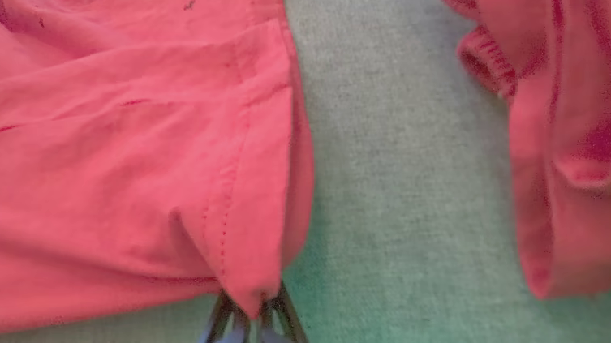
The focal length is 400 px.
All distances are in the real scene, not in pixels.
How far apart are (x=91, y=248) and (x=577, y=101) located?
4.96 inches

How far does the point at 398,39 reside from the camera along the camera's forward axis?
179 mm

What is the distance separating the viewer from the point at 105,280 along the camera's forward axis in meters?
0.110

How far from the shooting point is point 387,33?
182 mm

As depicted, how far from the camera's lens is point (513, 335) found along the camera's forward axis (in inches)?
4.43

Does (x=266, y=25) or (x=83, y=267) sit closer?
(x=83, y=267)

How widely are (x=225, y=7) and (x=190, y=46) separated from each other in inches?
1.66

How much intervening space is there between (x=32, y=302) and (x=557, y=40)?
0.156 metres

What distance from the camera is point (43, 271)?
4.49 inches

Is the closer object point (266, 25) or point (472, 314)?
point (472, 314)

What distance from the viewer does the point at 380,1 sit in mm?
195

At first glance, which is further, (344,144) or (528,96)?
(344,144)

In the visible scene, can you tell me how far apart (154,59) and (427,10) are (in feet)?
0.370

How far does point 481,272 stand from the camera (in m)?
0.123

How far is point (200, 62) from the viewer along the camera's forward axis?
6.07 inches

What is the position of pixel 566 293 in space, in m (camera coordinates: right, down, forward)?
(0.068, 0.032, 0.109)

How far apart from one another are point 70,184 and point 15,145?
2.8cm

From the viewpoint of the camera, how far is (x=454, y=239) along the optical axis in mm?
129

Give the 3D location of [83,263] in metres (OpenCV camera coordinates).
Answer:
(-0.067, 0.027, 0.111)

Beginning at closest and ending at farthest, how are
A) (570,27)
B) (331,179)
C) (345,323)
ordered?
(570,27) → (345,323) → (331,179)

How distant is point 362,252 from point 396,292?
16 mm

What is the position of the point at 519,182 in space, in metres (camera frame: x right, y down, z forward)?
(0.055, 0.004, 0.113)

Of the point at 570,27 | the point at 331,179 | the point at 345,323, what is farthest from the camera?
the point at 331,179
